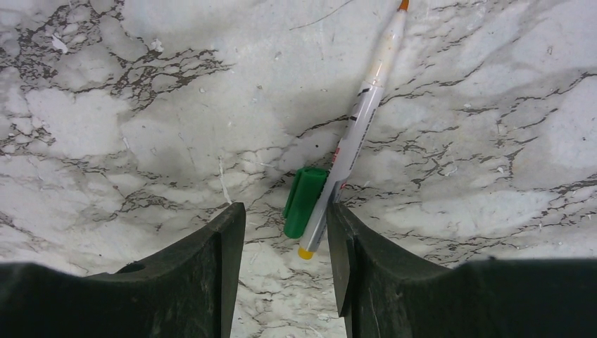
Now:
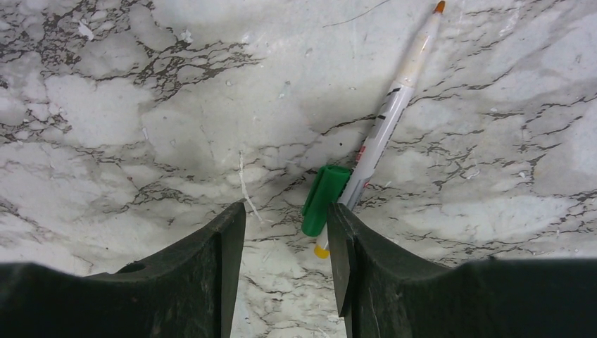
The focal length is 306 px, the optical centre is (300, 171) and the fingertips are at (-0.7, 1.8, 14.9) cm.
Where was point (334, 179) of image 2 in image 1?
[311, 181]
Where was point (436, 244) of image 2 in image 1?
[419, 242]
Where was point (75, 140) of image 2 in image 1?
[60, 152]
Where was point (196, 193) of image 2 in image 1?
[180, 199]
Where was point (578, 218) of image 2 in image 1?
[560, 211]
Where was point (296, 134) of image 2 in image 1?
[272, 137]
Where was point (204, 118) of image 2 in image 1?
[181, 126]
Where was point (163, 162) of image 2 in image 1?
[146, 170]
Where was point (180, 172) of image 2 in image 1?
[163, 179]
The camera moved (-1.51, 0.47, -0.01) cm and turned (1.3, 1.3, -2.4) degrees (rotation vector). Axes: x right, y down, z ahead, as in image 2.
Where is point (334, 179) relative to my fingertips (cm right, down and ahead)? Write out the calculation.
Match in image 1: (311, 181)
Lens distortion: small
Corrected for the turn = (311, 181) rotated by (-1.3, -1.3, 2.4) degrees = (303, 188)
Parallax in x = 303 - 334 = -31 px
Pixels from centre = 303 - 300 = 3 px
Depth = (focal length * move right - pixels from centre * move ahead) / parallax = (306 * (-1.51) - 3 * (-0.01)) / (-31) = (-462.06 - (-0.03)) / (-31) = -462.03 / (-31) = 14.9 cm
Right of the camera = (x - centre x) * depth / focal length = (334 - 300) * 14.9 / 306 = 1.7 cm
Down from the camera = (y - centre y) * depth / focal length = (179 - 171) * 14.9 / 306 = 0.4 cm
From the fingertips = (right, down, depth) - fingertips = (1.7, 0.4, 14.9) - (-0.7, 1.8, 14.9) = (2.4, -1.4, 0.0) cm
Is that point where the fingertips would close? maybe
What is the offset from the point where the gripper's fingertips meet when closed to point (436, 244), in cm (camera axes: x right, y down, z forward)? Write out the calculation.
Match in image 1: (419, 242)
Lens distortion: small
Corrected for the turn = (419, 242) rotated by (-1.3, -1.3, 2.4) degrees = (409, 254)
Parallax in x = 409 - 436 = -27 px
Pixels from centre = 409 - 300 = 109 px
Depth = (focal length * move right - pixels from centre * move ahead) / parallax = (306 * (-1.51) - 109 * (-0.01)) / (-27) = (-462.06 - (-1.09)) / (-27) = -460.97 / (-27) = 17.1 cm
Right of the camera = (x - centre x) * depth / focal length = (436 - 300) * 17.1 / 306 = 7.6 cm
Down from the camera = (y - centre y) * depth / focal length = (244 - 171) * 17.1 / 306 = 4.1 cm
From the fingertips = (right, down, depth) - fingertips = (7.6, 4.1, 17.1) - (-0.7, 1.8, 14.9) = (8.3, 2.3, 2.2) cm
Is that point where the fingertips would close? no
